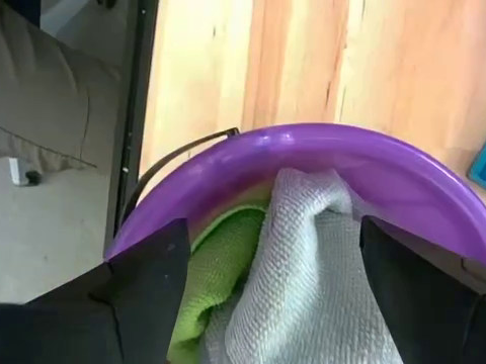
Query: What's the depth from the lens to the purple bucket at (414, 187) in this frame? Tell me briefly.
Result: Maybe 5.2 in.
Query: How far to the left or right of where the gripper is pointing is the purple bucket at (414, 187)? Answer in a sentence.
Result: It's 2.2 in right.
